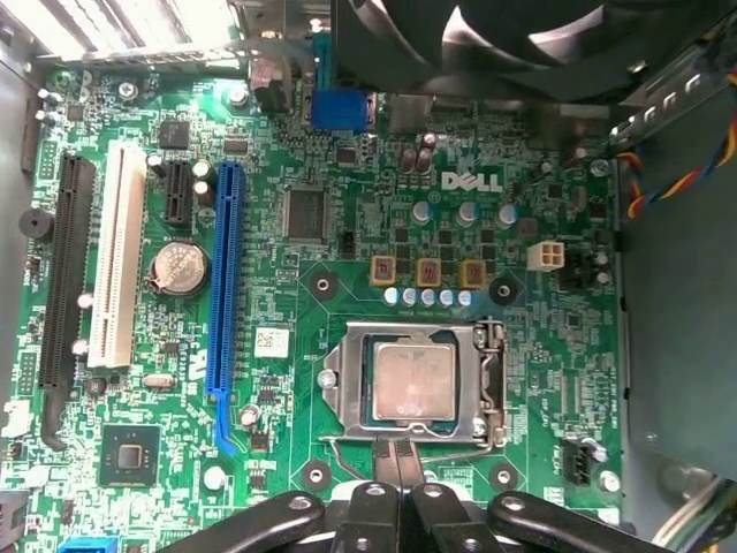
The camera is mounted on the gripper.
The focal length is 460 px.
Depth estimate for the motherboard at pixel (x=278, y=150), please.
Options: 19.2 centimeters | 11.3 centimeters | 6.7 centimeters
19.2 centimeters
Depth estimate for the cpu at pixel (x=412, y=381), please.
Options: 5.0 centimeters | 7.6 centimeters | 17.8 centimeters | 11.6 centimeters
17.8 centimeters
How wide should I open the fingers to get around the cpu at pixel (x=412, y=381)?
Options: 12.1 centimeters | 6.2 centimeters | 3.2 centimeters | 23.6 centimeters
3.2 centimeters
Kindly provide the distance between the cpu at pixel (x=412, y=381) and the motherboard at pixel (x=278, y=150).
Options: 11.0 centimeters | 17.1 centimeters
11.0 centimeters
